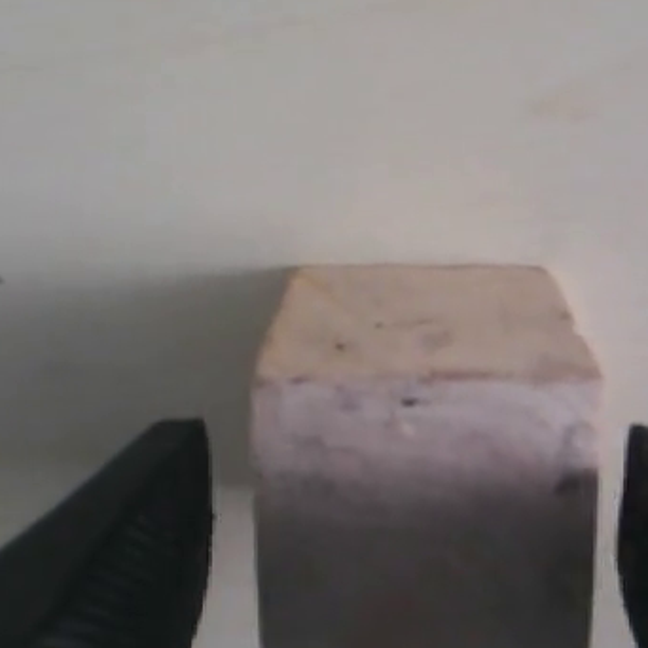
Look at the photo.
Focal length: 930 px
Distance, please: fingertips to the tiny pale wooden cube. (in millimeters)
17 mm
